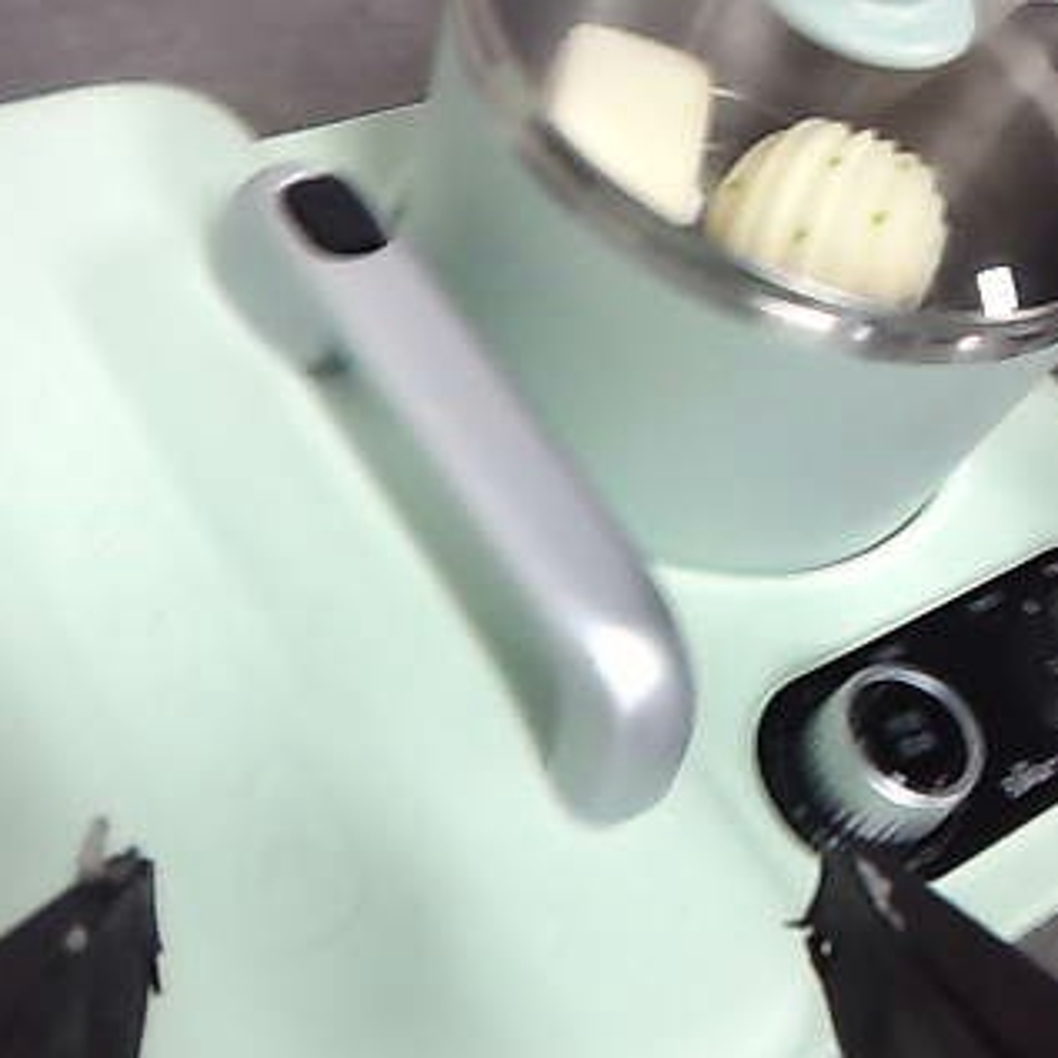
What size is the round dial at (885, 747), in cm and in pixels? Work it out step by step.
Real span ≈ 3.3 cm
Endpoints: (831, 693), (949, 811)
Span in the image = √((949 − 831)² + (811 − 693)²) = 167 px
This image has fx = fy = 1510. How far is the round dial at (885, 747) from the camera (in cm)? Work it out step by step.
Distance from the camera = focal length × real span / span in the image = 1510 × 3.3 / 167 = 29.8 cm
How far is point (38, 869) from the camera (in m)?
0.242
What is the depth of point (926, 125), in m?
0.384
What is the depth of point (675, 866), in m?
0.268
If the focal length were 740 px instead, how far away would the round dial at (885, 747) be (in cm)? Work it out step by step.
Distance from the camera = focal length × real span / span in the image = 740 × 3.3 / 167 = 14.6 cm
